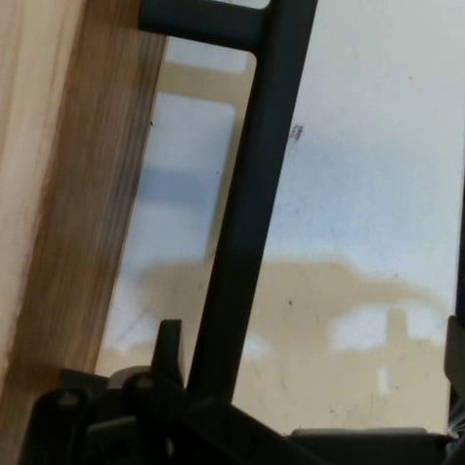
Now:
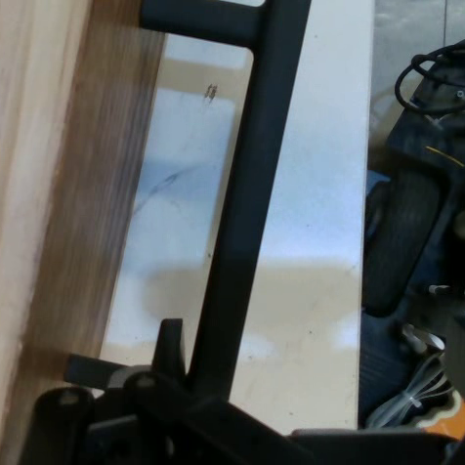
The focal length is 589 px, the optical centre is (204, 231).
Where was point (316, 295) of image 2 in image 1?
[404, 346]
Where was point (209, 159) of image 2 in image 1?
[294, 199]
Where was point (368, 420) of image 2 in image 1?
hidden
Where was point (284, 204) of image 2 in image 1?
[373, 249]
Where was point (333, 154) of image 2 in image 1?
[426, 199]
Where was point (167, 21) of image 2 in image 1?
moved
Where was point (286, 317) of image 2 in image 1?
[372, 368]
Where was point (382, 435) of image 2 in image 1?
on the gripper
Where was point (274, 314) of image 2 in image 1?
[360, 364]
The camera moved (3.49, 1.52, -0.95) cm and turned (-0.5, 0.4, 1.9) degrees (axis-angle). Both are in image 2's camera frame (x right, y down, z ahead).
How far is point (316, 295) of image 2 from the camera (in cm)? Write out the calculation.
In image 1: (404, 346)
Lens distortion: small
Corrected for the turn = (404, 346) rotated by (0.5, -0.4, -1.9) degrees = (403, 334)
Disparity in x = 403 - 316 = 87 px
Pixels from centre = 403 - 204 = 199 px
Depth = (focal length * move right - pixels from centre * move ahead) / disparity = (589 * 3.49 - 199 * (-0.95)) / 87 = (2055.61 - (-189.05)) / 87 = 2244.66 / 87 = 25.8 cm
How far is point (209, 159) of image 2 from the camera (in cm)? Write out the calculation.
In image 1: (294, 199)
Lens distortion: small
Corrected for the turn = (294, 199) rotated by (0.5, -0.4, -1.9) degrees = (289, 191)
Disparity in x = 289 - 209 = 80 px
Pixels from centre = 289 - 204 = 85 px
Depth = (focal length * move right - pixels from centre * move ahead) / disparity = (589 * 3.49 - 85 * (-0.95)) / 80 = (2055.61 - (-80.75)) / 80 = 2136.36 / 80 = 26.7 cm
